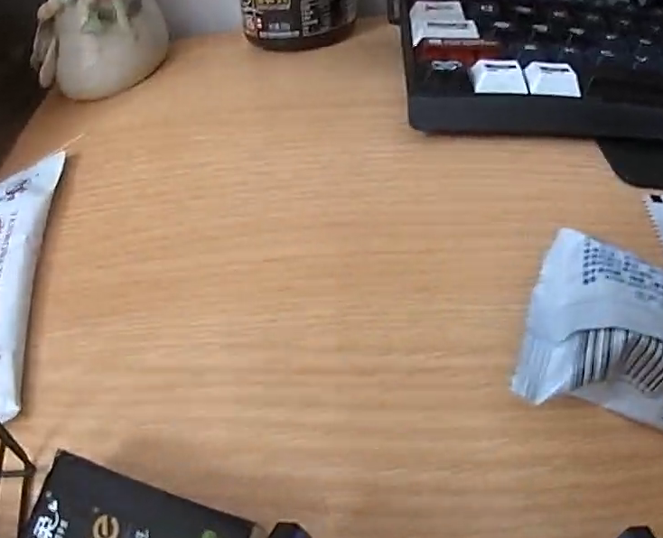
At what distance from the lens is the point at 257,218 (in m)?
0.210

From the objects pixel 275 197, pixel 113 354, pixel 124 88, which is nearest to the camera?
pixel 113 354

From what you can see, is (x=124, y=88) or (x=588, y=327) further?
(x=124, y=88)

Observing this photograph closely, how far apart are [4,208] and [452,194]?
7.92 inches

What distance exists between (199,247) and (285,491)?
0.100 metres

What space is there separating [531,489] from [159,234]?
0.535 ft

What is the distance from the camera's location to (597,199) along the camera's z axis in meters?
0.201

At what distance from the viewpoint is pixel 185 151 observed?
0.248 m

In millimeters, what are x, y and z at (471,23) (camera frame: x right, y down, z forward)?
(61, -123, 248)

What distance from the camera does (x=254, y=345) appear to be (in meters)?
0.172

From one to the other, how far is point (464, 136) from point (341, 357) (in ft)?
0.394

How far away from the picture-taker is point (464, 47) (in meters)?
0.237

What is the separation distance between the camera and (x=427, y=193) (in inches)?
8.25

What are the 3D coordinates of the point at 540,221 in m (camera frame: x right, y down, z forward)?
(0.076, -0.019, 0.195)

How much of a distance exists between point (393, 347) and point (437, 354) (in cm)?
1.4

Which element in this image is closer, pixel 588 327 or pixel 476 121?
pixel 588 327

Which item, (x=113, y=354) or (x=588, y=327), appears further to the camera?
(x=113, y=354)

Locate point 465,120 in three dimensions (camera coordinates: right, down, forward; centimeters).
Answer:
(5.3, -6.4, 22.4)

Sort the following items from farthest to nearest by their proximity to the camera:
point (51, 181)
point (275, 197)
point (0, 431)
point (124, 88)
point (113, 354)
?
point (124, 88) → point (51, 181) → point (275, 197) → point (113, 354) → point (0, 431)

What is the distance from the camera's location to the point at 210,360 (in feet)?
0.559

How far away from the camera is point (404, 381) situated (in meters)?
0.157

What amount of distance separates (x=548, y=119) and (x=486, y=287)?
0.307 feet

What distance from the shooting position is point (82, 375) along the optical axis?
17.4 cm
